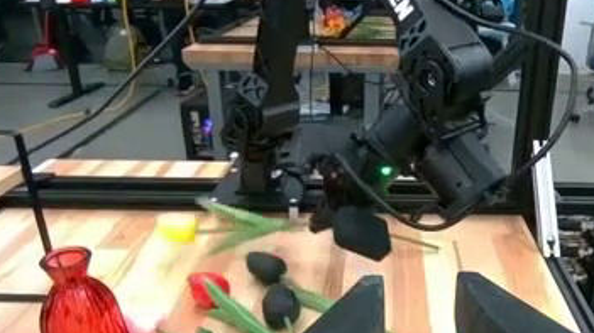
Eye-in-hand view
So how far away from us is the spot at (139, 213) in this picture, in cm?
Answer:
78.1 cm.
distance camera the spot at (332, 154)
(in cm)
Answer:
54.0 cm.
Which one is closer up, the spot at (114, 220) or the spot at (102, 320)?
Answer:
The spot at (102, 320).
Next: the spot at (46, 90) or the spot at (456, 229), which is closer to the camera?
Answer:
The spot at (456, 229).
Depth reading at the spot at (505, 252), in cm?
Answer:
62.3 cm.
